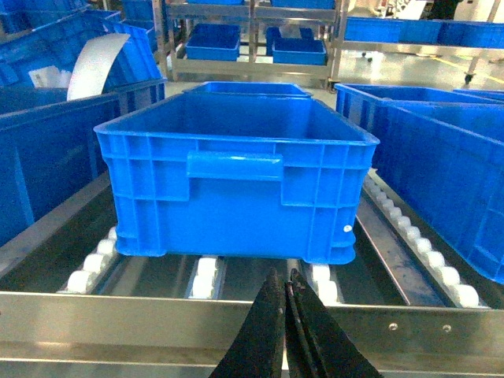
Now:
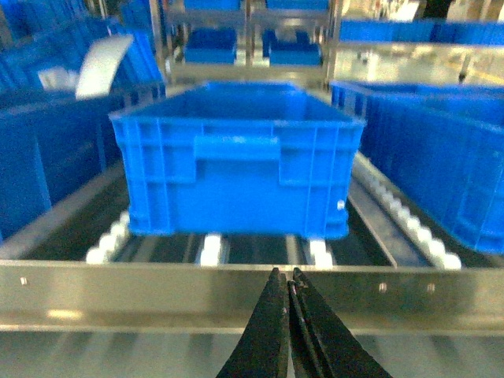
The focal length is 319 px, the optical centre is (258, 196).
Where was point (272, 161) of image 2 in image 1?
[274, 181]
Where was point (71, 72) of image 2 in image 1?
[63, 71]
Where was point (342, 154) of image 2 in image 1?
[351, 174]
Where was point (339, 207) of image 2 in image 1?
[346, 230]
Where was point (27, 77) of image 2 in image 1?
[17, 75]
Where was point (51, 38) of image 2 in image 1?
[42, 36]
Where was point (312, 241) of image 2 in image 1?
[315, 266]
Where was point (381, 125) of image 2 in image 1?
[389, 134]
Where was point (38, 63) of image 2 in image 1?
[28, 61]
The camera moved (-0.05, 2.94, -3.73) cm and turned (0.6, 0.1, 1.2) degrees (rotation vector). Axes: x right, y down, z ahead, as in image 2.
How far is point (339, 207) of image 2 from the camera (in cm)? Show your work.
In image 1: (346, 230)
Lens distortion: small
With the camera's turn undone = (346, 230) rotated by (-0.6, -0.1, -1.2) degrees = (346, 232)
Shift in y = 232 - 207 = 25 px
Pixels from centre = 232 - 196 = 36 px
Depth = (focal length * move down - pixels from centre * move ahead) / shift = (319 * 2.94 - 36 * (-3.73)) / 25 = (937.86 - (-134.28)) / 25 = 1072.14 / 25 = 42.9 cm
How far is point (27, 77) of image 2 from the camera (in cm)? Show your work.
In image 1: (17, 75)
Lens distortion: small
With the camera's turn undone = (17, 75) rotated by (-0.6, -0.1, -1.2) degrees = (15, 84)
Shift in x = 15 - 27 = -12 px
Pixels from centre = 15 - 258 = -243 px
Depth = (focal length * move right - pixels from centre * move ahead) / shift = (319 * (-0.05) - (-243) * (-3.73)) / (-12) = (-15.95 - 906.39) / (-12) = -922.34 / (-12) = 76.9 cm
